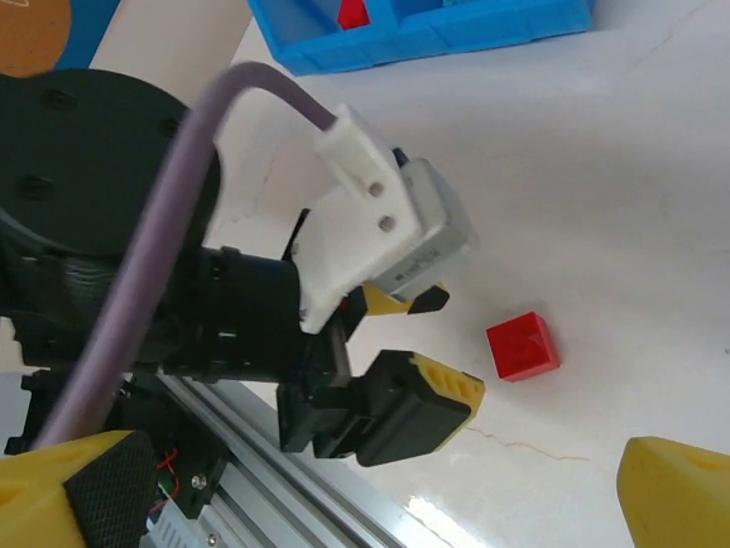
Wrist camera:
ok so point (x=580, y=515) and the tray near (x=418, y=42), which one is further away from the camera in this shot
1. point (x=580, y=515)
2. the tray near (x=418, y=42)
2
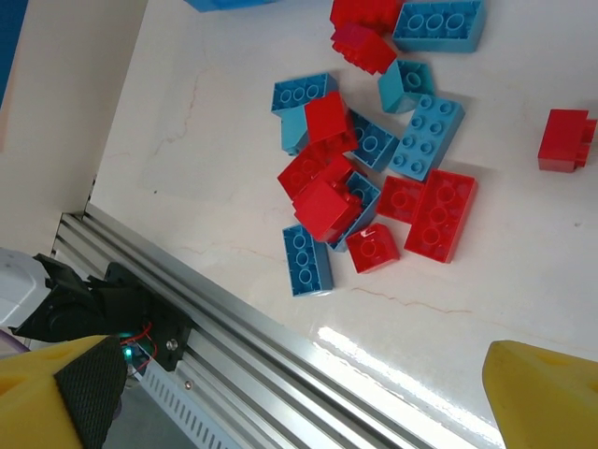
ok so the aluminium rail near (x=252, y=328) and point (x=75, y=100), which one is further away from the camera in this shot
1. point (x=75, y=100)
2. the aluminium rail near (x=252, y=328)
1
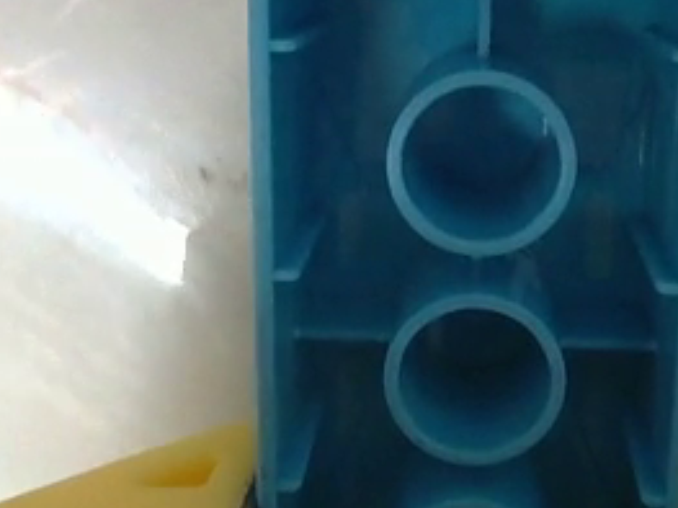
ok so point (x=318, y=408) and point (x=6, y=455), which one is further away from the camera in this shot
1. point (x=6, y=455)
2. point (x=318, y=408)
1
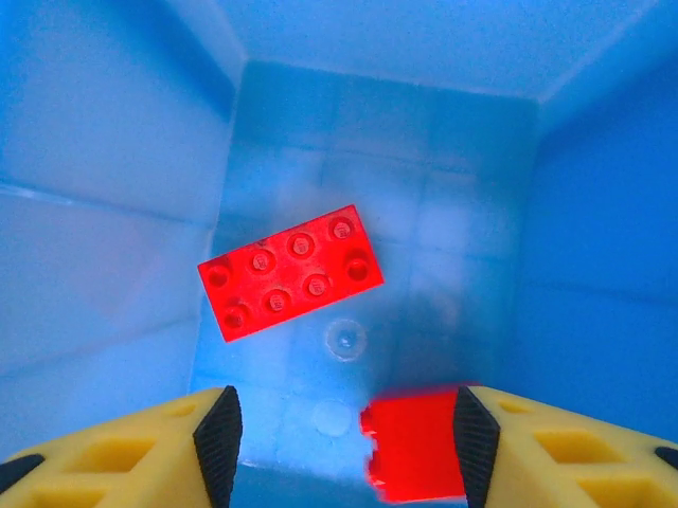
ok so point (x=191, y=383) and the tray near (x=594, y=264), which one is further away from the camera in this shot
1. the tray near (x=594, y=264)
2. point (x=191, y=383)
2
